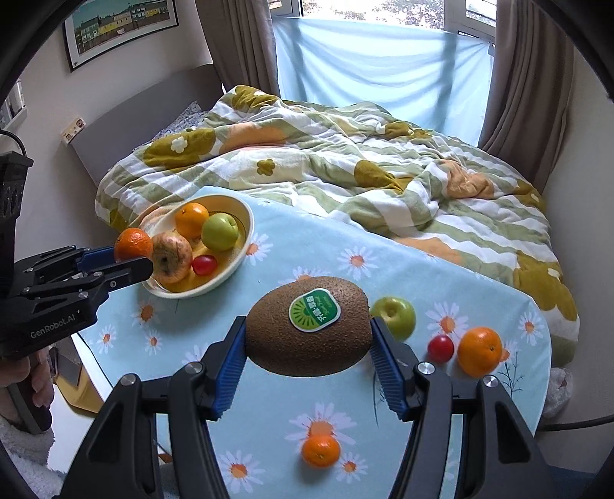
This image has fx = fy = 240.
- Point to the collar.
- can't see any collar
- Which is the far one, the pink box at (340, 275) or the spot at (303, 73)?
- no pink box in this image
- Find the kiwi and give the pixel.
- (307, 326)
